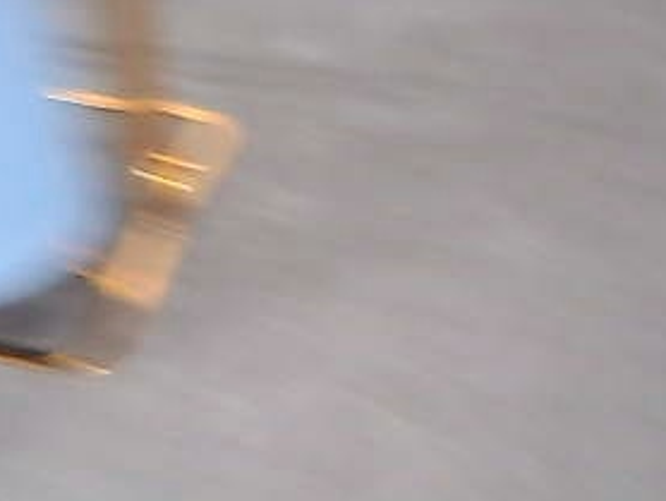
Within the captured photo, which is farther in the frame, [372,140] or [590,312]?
[372,140]

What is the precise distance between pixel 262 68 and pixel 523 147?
10.7cm

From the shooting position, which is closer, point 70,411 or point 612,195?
point 70,411

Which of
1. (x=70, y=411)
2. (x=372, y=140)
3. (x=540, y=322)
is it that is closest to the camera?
(x=70, y=411)

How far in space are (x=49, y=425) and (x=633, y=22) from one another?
27.4 centimetres

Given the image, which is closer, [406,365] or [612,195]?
[406,365]

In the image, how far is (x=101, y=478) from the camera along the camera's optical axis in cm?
28.6

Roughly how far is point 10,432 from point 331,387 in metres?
0.092

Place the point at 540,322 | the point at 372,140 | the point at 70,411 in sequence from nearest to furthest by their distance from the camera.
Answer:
1. the point at 70,411
2. the point at 540,322
3. the point at 372,140

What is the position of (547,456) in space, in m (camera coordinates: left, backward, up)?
(-0.057, -0.288, -0.055)

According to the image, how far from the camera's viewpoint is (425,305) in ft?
1.083

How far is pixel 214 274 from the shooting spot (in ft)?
1.124

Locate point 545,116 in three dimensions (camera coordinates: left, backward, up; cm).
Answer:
(-7.5, -39.6, 4.7)

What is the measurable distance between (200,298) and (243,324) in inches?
0.71

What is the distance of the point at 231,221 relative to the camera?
1.183ft

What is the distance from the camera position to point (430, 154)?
0.383 meters

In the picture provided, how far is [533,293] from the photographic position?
33.2 centimetres

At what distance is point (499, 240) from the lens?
0.350 m

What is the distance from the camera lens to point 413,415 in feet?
0.980

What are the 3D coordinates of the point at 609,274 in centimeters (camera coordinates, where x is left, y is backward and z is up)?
(-8.4, -33.8, -0.8)

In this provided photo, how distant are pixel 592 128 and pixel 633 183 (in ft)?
0.103

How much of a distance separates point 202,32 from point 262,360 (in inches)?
6.98

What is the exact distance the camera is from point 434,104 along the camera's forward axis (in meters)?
0.404
